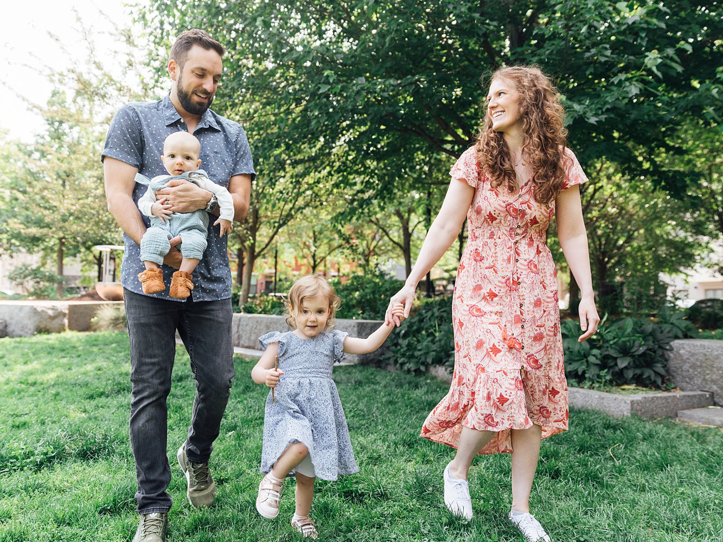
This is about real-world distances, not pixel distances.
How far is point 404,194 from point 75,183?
11.0 meters

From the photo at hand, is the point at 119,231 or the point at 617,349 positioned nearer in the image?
the point at 617,349

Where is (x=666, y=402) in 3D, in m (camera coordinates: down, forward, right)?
(1.24, 5.02, 2.88)

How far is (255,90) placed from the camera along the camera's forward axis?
7.67 metres

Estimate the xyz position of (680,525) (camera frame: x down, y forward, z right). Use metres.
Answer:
(1.26, 2.63, 1.58)

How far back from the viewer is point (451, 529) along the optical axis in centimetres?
258

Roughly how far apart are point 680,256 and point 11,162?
28.1 meters

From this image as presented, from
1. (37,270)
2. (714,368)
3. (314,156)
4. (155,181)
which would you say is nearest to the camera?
(155,181)

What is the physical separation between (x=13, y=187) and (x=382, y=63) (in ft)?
72.0

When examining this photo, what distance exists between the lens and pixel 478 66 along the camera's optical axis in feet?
23.5

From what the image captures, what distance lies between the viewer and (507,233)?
8.71 feet

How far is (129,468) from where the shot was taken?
350 centimetres

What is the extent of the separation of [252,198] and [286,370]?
1005cm

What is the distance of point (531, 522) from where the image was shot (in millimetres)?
2529

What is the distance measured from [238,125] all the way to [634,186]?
33.6 feet

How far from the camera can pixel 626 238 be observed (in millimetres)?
14801

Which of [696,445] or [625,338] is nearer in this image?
[696,445]

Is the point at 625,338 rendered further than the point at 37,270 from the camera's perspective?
No

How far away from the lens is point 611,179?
13.5 metres

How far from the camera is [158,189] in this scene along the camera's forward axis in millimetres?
2440

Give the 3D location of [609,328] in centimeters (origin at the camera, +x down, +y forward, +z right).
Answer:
(64, 596, 277)

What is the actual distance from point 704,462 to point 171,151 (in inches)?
149

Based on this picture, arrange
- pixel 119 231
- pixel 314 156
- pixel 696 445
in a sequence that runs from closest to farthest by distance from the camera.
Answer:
pixel 696 445, pixel 314 156, pixel 119 231
